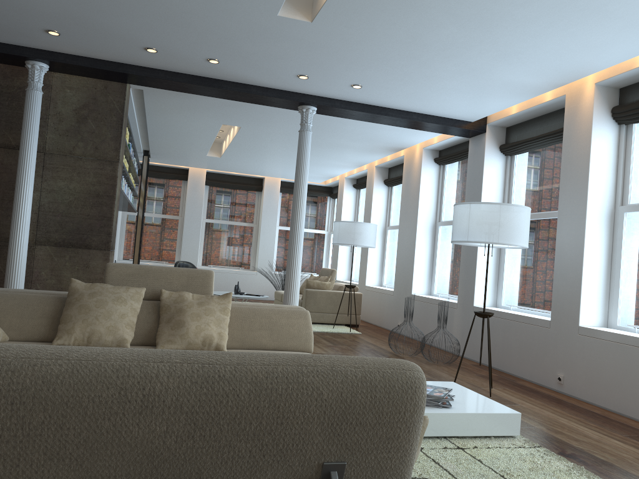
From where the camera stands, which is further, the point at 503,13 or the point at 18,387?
the point at 503,13

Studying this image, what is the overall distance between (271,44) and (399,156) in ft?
16.4

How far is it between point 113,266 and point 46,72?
3080mm

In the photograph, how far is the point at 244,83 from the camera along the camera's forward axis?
6.22 m

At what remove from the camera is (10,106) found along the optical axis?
19.5 feet

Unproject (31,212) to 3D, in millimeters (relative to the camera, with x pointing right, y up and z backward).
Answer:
(-3119, 287, -5993)

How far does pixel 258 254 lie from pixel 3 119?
26.2ft

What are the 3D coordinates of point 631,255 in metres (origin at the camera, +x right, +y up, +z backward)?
(2.89, -0.15, -5.13)

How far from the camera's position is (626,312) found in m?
5.12

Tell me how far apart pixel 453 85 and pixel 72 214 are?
4328mm

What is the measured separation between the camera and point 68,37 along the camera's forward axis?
5.26 metres

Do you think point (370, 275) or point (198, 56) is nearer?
point (198, 56)

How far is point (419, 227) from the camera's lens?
8.76m

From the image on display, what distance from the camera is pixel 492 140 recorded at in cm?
709

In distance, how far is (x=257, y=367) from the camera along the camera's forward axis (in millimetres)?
781

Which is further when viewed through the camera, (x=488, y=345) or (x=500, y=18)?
(x=488, y=345)

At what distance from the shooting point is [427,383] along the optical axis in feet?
14.4

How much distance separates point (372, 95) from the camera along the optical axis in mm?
6271

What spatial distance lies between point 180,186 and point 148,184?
0.75m

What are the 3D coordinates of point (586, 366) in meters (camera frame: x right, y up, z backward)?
(2.45, -1.17, -5.09)

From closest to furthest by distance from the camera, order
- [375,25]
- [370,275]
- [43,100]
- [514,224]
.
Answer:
[375,25] < [514,224] < [43,100] < [370,275]

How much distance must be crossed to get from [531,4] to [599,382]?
327 cm

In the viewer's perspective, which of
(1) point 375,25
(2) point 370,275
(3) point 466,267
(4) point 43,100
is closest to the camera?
(1) point 375,25
